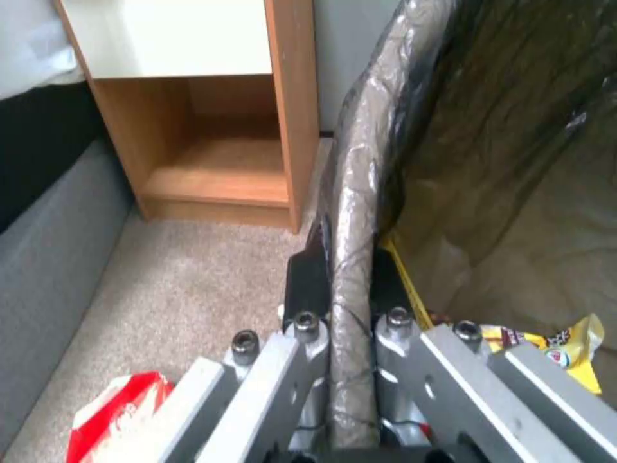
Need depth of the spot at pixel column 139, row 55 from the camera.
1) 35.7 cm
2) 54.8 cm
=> 2)
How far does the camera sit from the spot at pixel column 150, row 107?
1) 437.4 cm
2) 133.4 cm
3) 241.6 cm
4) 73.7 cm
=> 4)
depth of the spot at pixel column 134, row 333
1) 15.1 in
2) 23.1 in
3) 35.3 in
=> 2)
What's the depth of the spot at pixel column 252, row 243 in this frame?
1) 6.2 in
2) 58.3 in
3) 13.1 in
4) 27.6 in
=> 4)
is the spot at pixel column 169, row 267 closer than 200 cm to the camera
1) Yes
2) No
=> 1)
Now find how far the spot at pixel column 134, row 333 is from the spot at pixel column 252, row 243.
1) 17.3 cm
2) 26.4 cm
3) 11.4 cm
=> 2)
